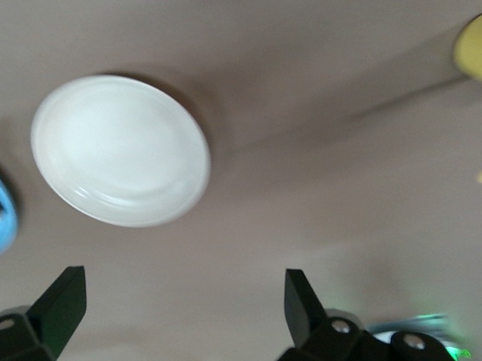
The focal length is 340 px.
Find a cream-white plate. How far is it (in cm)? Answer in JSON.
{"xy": [119, 150], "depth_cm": 40.6}
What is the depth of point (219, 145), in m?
0.402
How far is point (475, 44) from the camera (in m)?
0.308
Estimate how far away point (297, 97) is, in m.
0.367
